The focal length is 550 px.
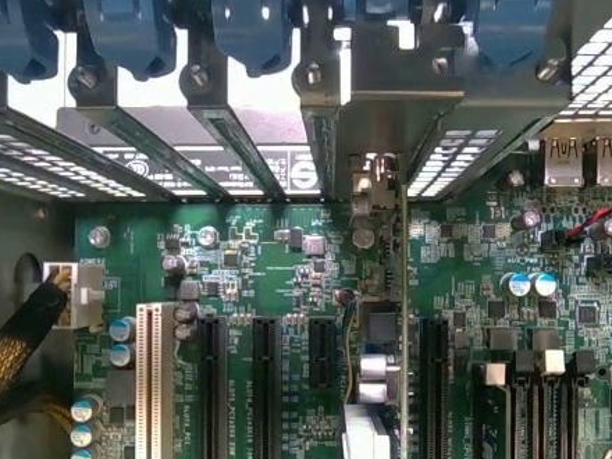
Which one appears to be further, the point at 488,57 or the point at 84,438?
the point at 84,438

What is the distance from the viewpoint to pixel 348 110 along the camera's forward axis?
0.103 meters

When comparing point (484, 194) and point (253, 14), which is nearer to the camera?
point (253, 14)

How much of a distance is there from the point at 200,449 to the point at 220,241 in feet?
0.259

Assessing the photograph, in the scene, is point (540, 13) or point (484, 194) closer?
point (540, 13)

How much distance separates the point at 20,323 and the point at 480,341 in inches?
6.00

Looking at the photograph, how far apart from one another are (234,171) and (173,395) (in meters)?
0.088

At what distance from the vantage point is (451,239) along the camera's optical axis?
0.204 meters

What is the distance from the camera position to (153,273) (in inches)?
8.26

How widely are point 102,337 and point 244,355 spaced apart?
0.180 ft

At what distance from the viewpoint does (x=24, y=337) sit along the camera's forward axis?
0.147 meters

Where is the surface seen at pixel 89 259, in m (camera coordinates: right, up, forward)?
(-0.083, -0.012, 0.211)

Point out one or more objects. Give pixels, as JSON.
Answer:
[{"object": "gpu", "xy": [369, 394]}]

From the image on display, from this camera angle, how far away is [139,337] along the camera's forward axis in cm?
19.4

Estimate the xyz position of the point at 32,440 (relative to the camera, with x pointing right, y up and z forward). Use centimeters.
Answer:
(-9.7, -7.5, 19.1)

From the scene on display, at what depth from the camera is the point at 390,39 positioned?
97 millimetres

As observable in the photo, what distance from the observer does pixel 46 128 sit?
118 millimetres

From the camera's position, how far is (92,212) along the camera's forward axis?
0.213m
